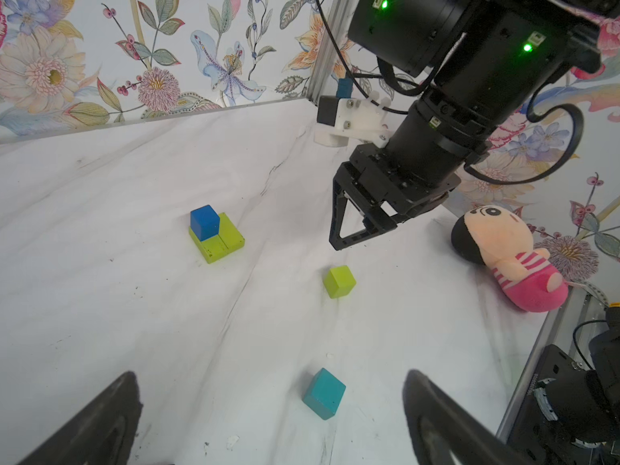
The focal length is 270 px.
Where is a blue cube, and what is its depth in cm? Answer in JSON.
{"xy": [322, 397], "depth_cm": 27.1}
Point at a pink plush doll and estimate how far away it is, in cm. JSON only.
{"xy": [490, 234], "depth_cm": 43.6}
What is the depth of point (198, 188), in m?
0.462
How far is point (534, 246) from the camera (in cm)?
55.0
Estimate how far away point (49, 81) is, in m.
0.459
